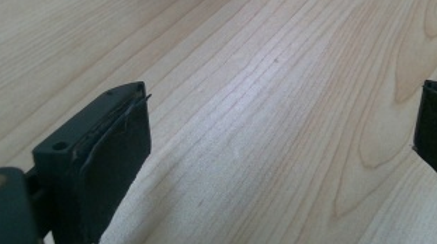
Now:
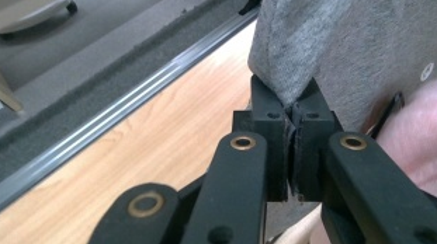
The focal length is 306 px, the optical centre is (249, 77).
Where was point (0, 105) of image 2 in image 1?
out of view
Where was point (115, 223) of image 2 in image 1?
on the gripper
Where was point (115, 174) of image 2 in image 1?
out of view
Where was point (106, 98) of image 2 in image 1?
out of view
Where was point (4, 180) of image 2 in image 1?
out of view
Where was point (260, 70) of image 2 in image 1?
moved
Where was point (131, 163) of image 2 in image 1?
out of view
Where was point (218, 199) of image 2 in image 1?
on the gripper
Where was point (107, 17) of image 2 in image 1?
out of view
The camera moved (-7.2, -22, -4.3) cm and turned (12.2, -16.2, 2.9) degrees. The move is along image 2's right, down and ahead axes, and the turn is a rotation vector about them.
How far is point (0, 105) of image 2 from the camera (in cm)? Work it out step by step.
Match in image 1: out of view, so can't triangulate
Depth ≈ 114.9 cm
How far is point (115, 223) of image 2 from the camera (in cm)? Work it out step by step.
Match in image 1: it moves with the camera, so can't triangulate
Depth ≈ 5.3 cm
